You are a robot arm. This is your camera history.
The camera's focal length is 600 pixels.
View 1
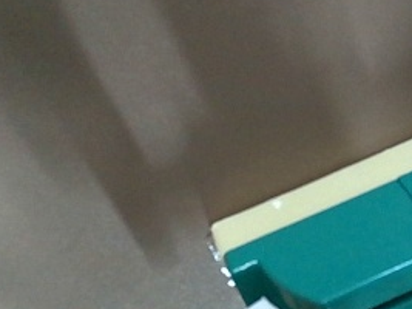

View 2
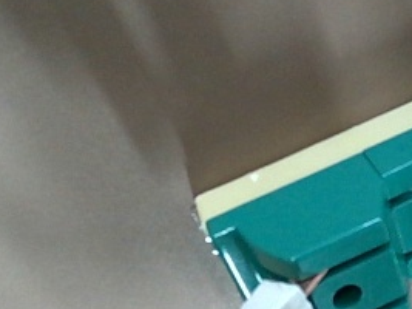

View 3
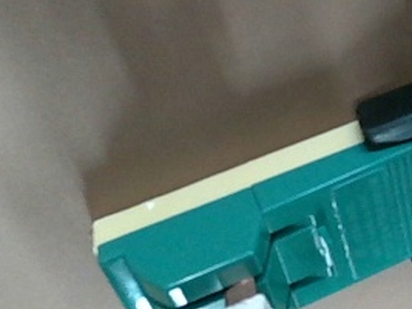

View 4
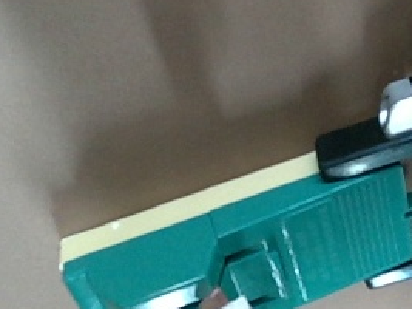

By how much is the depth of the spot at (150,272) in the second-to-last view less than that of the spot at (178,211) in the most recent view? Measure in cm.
4 cm
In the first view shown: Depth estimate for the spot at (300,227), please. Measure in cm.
roughly 16 cm
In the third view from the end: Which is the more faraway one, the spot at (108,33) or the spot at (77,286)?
the spot at (77,286)
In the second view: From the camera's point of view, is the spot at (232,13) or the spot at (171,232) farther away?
the spot at (171,232)
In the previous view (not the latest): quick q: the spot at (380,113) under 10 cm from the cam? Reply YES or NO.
NO
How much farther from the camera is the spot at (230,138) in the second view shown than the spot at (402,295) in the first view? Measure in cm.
5 cm
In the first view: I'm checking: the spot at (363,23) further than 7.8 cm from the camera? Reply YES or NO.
YES
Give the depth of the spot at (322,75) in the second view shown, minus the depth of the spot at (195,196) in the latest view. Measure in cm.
-3 cm
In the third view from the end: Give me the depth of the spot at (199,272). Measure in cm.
roughly 21 cm
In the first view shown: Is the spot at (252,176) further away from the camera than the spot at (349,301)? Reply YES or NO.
YES
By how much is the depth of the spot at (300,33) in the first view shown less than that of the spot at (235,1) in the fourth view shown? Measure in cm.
4 cm
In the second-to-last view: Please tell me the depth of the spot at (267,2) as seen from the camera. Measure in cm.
roughly 18 cm
